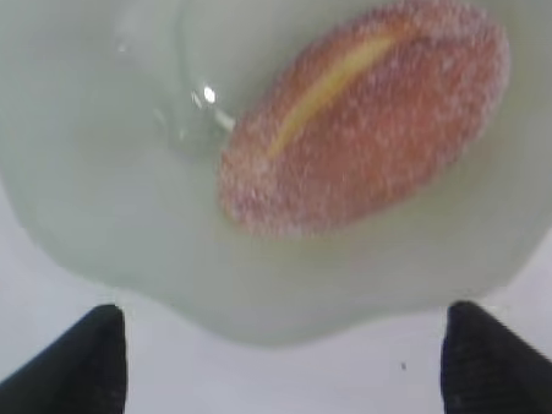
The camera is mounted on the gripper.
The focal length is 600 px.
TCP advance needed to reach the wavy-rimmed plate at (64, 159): 128 millimetres
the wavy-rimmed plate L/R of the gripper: left
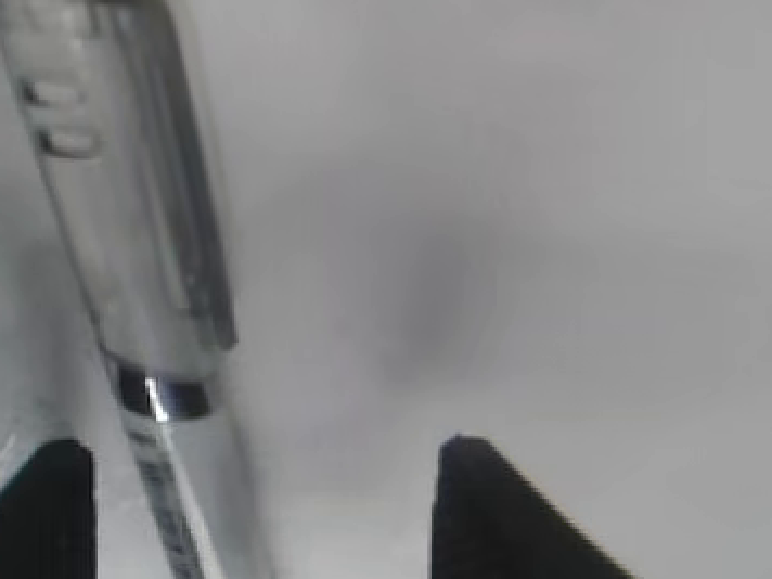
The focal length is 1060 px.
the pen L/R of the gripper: left
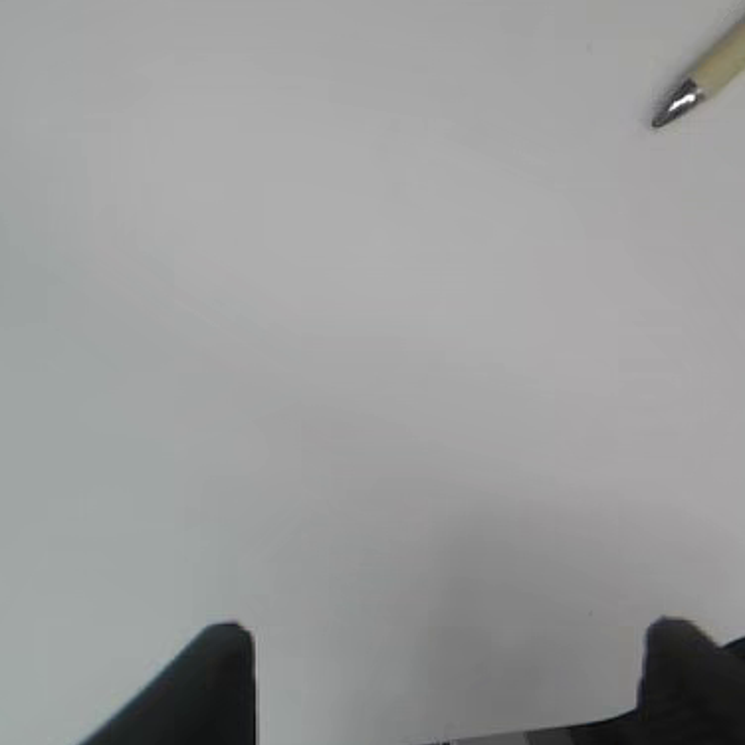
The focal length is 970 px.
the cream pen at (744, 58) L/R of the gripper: right
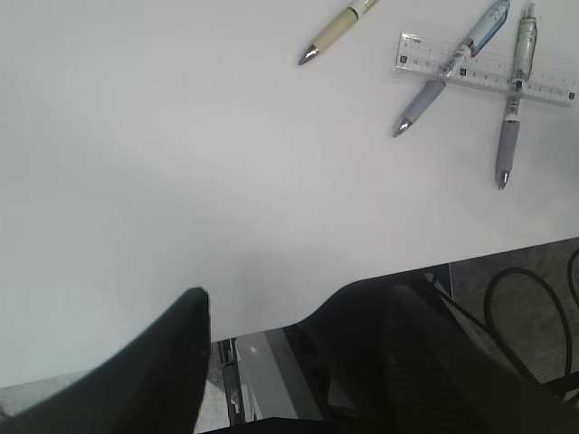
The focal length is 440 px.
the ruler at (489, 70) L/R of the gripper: right
